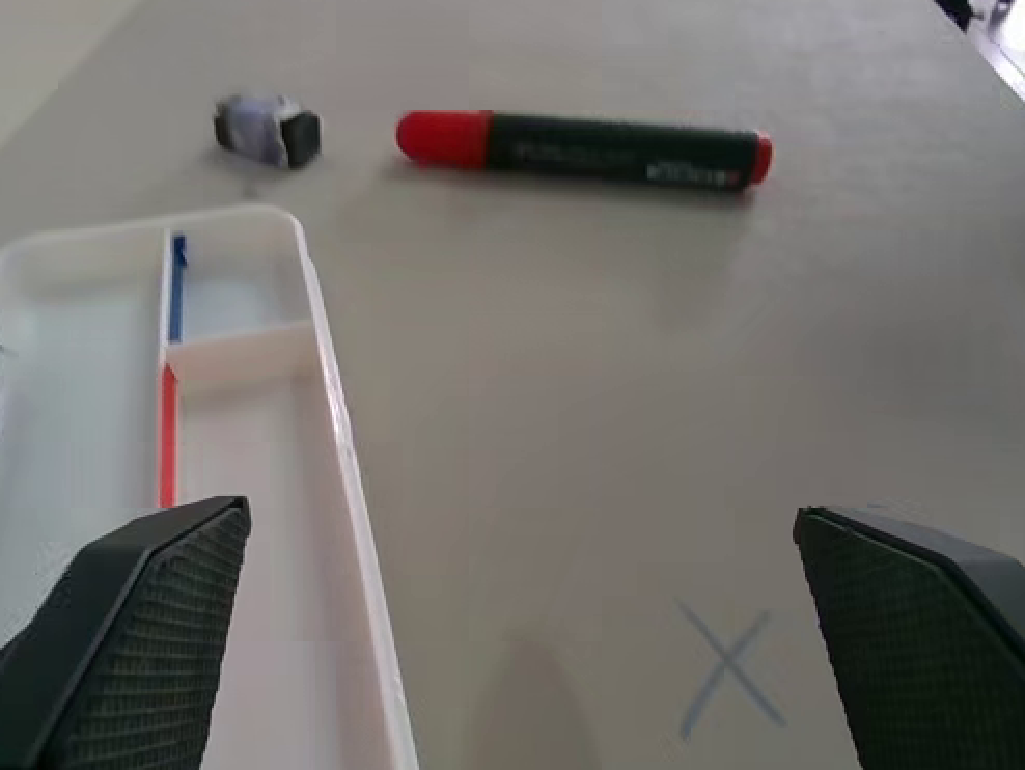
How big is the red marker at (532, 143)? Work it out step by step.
True size ≈ 12.7 cm
Edge pixels: (396, 133), (769, 163)
Size in the image = √((769 - 396)² + (163 - 133)²) = 374 px
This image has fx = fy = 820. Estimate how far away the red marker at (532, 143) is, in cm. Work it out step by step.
Distance from the camera = focal length × true size / size in the image = 820 × 12.7 / 374 = 27.8 cm
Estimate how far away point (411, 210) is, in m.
0.278
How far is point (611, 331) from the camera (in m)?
0.233
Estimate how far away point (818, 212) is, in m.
0.276
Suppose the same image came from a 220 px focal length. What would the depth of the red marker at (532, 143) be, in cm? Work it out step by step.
Distance from the camera = focal length × true size / size in the image = 220 × 12.7 / 374 = 7.5 cm
